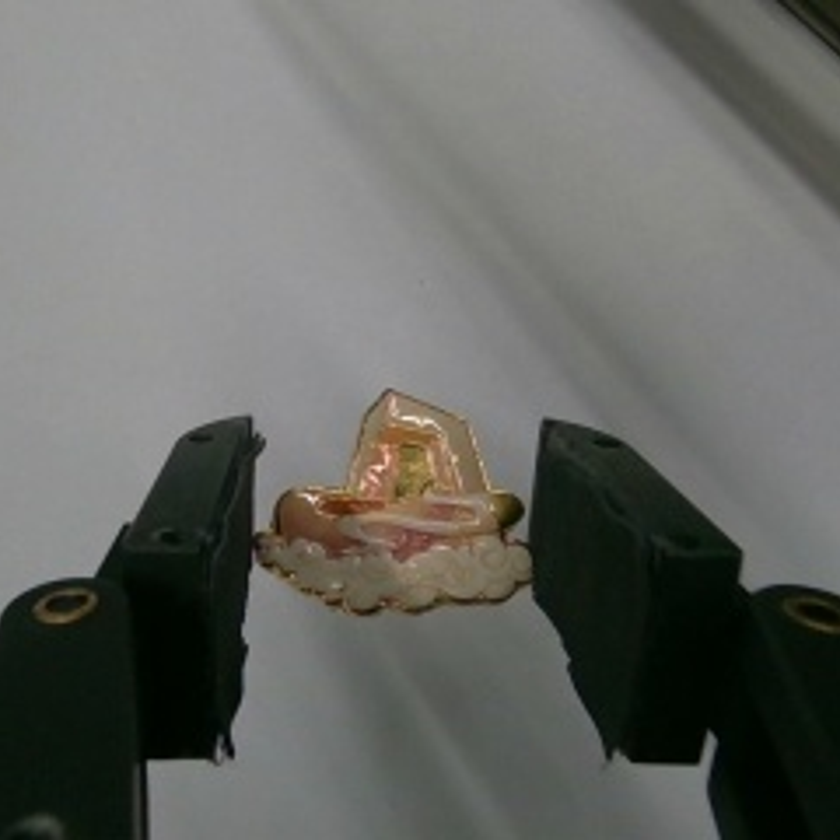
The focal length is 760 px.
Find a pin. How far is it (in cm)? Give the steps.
Pixel: (393, 540)
Opposite edges: (338, 608), (482, 459)
Span in the image = √((482 - 338)² + (608 - 459)²) = 207 px
True span ≈ 2.5 cm
Depth = focal length × true span / span in the image = 760 × 2.5 / 207 = 9.2 cm
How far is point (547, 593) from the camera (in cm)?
9.0
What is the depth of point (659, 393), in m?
0.159
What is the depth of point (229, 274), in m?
0.174
